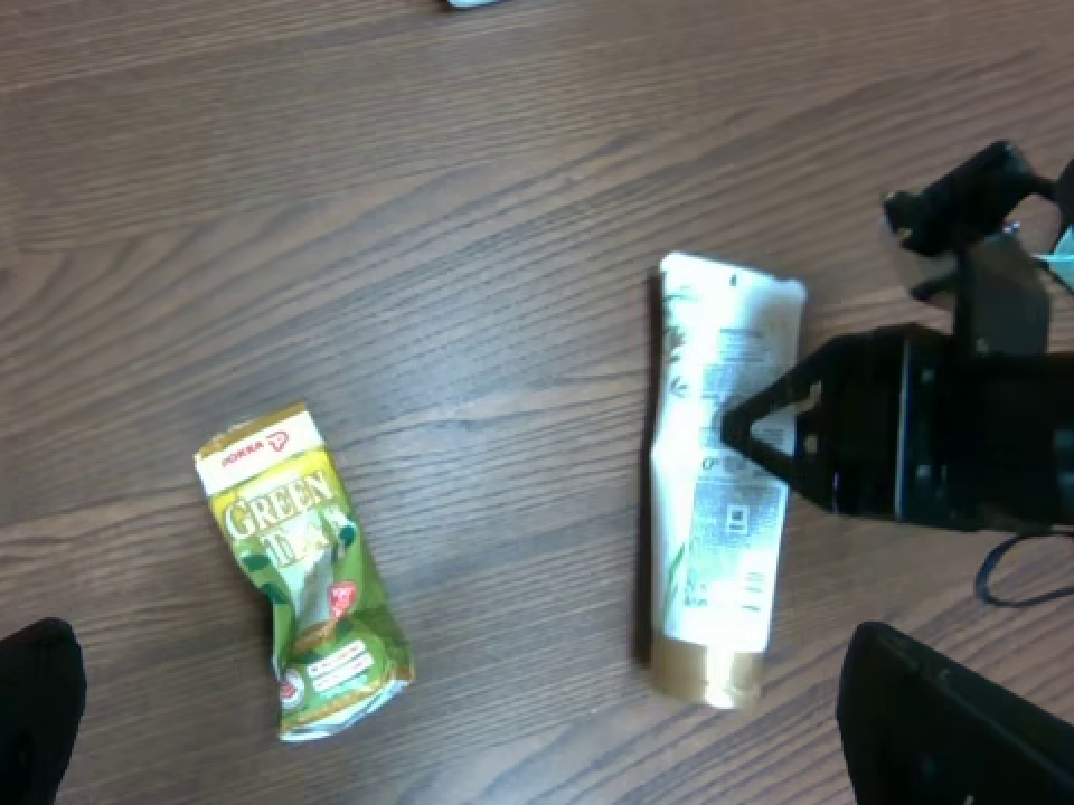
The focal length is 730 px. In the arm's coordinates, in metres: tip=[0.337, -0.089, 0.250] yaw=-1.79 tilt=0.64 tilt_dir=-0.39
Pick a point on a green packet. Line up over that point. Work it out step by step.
Green packet: pixel (276, 490)
Spot straight below the gripper: (380, 569)
Gap right in the picture ≈ -0.044 m
Gap up in the picture ≈ 0.032 m
Picture right, in the arm's axes = (cos(yaw), sin(yaw)) = (cos(-1.79), sin(-1.79)) = (-0.217, -0.976)
Picture up, in the arm's axes = (-sin(yaw), cos(yaw)) = (0.976, -0.217)
Move = gap right × picture right + gap up × picture up = -0.044 × (-0.217, -0.976) + 0.032 × (0.976, -0.217) = (0.041, 0.036) m
Target = tip + move = (0.337, -0.089) + (0.041, 0.036) = (0.378, -0.053) m
Length of the move = √(0.041² + 0.036²) = 0.055 m
Already lined up (within 0.02 m)? 0.055 ≥ 0.02, so no
